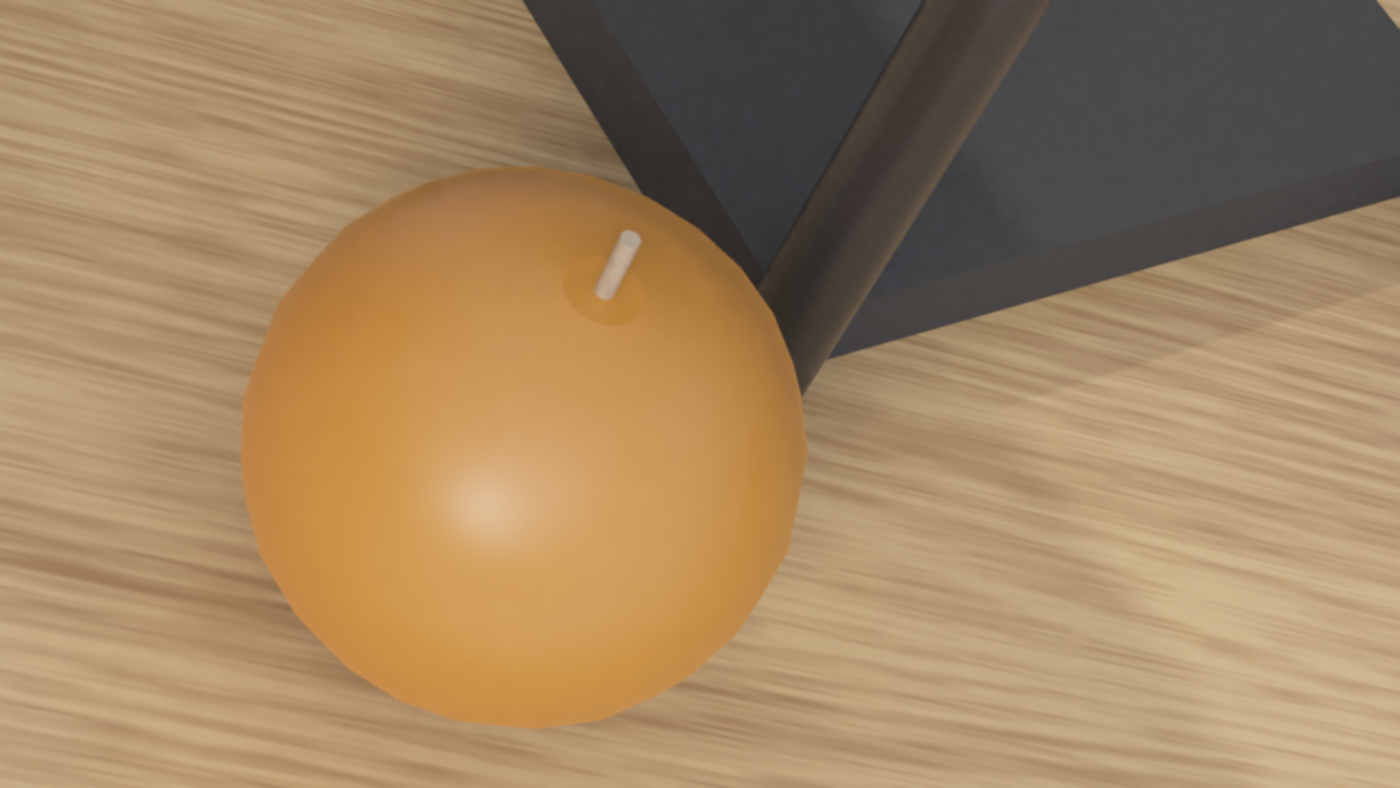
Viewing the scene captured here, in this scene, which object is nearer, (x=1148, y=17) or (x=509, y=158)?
(x=509, y=158)

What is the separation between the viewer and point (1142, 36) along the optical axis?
46.5cm

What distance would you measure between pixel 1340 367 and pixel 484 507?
0.200 meters

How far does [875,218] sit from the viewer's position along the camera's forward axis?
0.369m

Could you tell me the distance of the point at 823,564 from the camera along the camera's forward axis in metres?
0.393

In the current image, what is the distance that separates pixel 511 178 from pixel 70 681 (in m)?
0.086

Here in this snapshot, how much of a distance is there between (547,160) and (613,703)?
118 mm

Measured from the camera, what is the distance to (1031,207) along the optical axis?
43.0 cm

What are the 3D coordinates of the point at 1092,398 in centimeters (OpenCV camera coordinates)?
(6.4, 0.1, 43.2)

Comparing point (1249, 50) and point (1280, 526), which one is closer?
point (1280, 526)

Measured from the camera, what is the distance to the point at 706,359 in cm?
32.1

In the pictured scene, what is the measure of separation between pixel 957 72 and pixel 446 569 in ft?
0.312

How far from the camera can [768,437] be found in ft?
1.073

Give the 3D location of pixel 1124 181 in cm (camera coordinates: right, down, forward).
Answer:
(7.0, -3.5, 44.1)

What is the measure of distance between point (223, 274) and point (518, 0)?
82 millimetres

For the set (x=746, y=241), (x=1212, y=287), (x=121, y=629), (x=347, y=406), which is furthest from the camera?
(x=1212, y=287)

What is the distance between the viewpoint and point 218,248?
1.277 feet

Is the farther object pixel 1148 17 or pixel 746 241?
pixel 1148 17

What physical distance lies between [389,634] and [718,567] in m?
0.040

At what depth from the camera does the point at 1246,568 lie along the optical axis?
1.383ft

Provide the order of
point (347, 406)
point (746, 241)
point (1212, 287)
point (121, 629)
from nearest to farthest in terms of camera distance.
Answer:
point (347, 406) < point (121, 629) < point (746, 241) < point (1212, 287)

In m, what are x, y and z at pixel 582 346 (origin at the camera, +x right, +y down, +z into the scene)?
(-0.014, -0.006, 0.314)

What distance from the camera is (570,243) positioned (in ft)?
1.059
